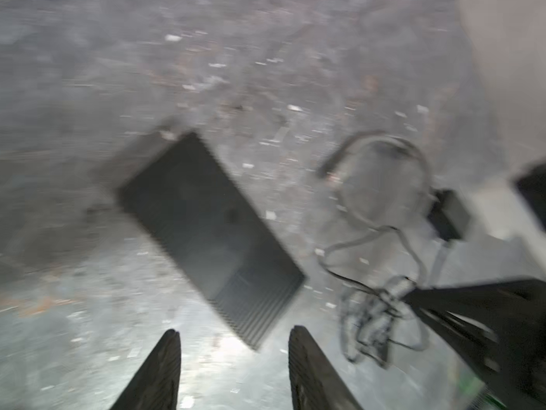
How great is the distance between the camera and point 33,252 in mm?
139

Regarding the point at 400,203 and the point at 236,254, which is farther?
the point at 400,203

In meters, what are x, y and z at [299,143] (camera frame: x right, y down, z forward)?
(0.023, -0.056, 0.255)

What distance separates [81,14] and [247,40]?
133 mm

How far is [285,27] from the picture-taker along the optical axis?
25.9 centimetres

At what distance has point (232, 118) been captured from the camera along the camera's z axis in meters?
0.22

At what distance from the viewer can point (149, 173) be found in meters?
0.15

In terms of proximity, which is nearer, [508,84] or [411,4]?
[411,4]

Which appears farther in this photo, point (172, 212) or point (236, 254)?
point (236, 254)

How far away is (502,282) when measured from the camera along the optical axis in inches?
8.31

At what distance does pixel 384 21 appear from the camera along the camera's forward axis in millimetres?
345

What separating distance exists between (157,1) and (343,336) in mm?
318

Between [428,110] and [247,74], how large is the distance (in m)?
0.27

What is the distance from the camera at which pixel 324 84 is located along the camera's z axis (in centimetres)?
28.0

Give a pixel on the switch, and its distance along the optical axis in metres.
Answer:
(210, 234), 0.174 metres

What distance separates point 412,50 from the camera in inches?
14.56

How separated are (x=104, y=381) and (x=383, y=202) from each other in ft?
0.97

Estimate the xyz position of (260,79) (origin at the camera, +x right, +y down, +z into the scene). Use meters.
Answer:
(-0.013, -0.107, 0.237)
